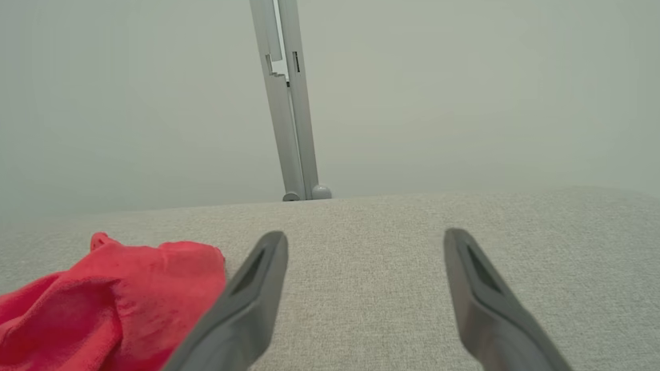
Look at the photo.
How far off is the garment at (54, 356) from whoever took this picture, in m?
0.185 meters

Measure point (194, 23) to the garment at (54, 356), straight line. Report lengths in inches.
24.6 inches

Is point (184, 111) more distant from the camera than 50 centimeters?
Yes

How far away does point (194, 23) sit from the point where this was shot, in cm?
69.1 centimeters

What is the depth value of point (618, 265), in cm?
32.0 centimeters

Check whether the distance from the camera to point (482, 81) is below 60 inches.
Yes

